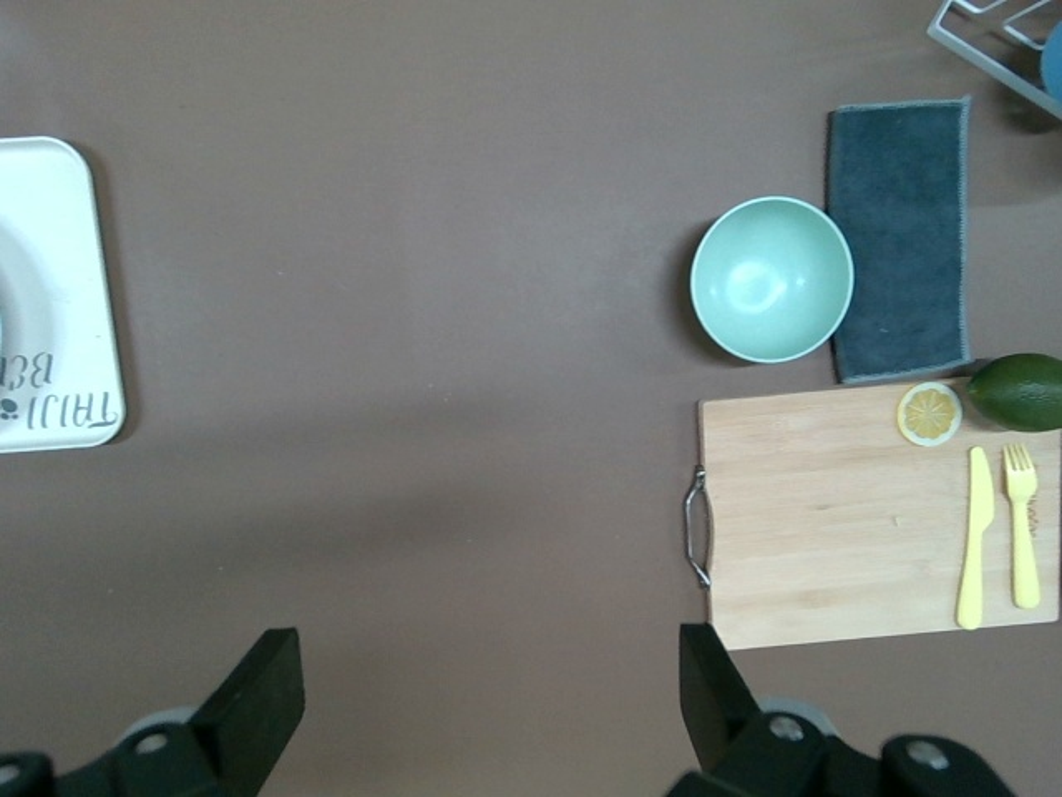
- Is the width of the green bowl seen at (x=772, y=274) under 6 centimetres? Reply YES or NO.
= NO.
- where is the yellow knife seen at (x=983, y=493) relative to the cutting board seen at (x=838, y=515) in camera left/right, up/down, forward/back terms? Give it in cm.
= right 13.2, up 2.0 and back 0.3
- Toward the yellow knife seen at (x=983, y=493), how far does the green bowl seen at (x=772, y=274) need to go in each camera direction: left/right, up/down, forward/back? Give it in cm.
= right 20.3, down 19.5 and forward 2.5
